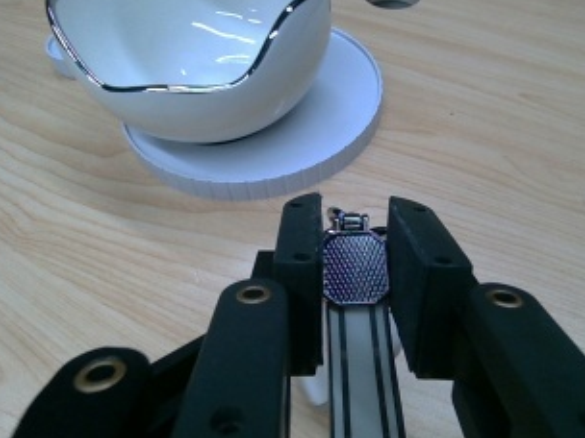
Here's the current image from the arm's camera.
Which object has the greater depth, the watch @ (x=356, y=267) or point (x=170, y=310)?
point (x=170, y=310)

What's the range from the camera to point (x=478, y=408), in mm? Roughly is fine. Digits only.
67

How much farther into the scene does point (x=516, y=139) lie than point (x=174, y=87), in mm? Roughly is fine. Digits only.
62

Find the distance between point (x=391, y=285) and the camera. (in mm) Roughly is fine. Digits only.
95

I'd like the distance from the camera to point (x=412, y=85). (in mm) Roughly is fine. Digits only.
282

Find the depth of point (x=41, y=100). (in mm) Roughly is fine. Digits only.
305

